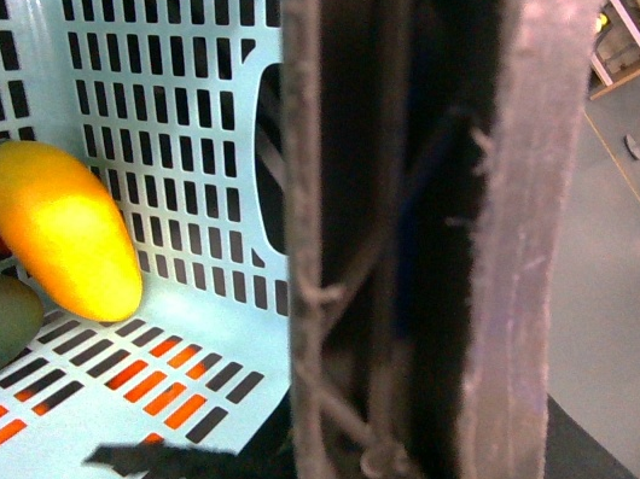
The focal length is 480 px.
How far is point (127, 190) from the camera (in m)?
0.302
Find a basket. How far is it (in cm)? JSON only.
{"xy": [153, 64], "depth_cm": 26.1}
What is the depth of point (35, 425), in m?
0.237
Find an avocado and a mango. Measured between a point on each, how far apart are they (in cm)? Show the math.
Avocado: pixel (0, 319), depth ≈ 25.1 cm
Mango: pixel (60, 227), depth ≈ 26.0 cm
Gap in the image plane ≈ 5.5 cm
Depth gap = 26.0 - 25.1 = 0.9 cm
Straight-line distance = sqrt(gap in the image plane^2 + depth gap^2) = sqrt(5.5^2 + 0.9^2) = 5.6 cm
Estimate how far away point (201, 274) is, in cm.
30.3
